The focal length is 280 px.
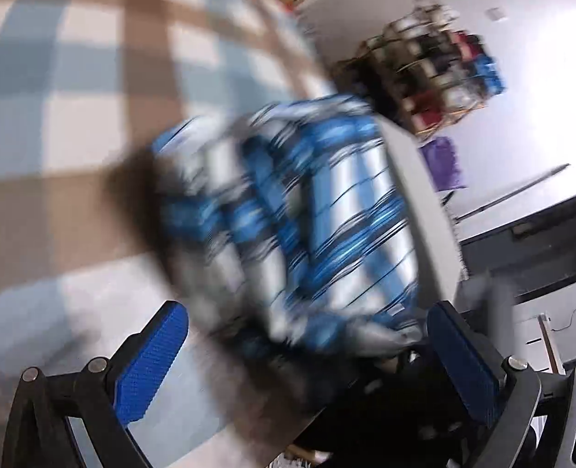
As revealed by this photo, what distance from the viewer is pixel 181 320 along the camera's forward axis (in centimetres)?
10.1

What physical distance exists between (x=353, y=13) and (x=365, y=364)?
2161 millimetres

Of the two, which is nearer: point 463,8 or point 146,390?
point 146,390

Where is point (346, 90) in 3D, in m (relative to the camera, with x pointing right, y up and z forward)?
(0.326, 0.828, 1.463)

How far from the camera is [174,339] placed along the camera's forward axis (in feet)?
0.31

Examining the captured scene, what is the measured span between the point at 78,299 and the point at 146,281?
0.153ft

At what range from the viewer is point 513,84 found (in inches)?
41.70

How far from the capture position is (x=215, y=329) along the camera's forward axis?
18.8 centimetres

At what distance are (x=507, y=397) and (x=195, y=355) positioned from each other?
0.584 feet

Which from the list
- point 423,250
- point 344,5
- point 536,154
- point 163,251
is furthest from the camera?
point 344,5

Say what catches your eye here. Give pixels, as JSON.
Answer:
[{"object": "garment", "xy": [331, 209]}, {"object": "loaded rack", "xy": [437, 61]}, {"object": "cover", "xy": [54, 92]}]

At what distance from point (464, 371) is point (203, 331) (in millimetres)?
163

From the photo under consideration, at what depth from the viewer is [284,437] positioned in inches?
7.92

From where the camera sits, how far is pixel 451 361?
3.05 inches

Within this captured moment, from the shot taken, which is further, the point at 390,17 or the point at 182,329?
the point at 390,17

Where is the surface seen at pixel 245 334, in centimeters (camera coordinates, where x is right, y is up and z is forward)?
(-3.2, -7.3, 19.6)

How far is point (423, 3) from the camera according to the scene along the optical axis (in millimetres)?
1051

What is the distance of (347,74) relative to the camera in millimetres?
1446
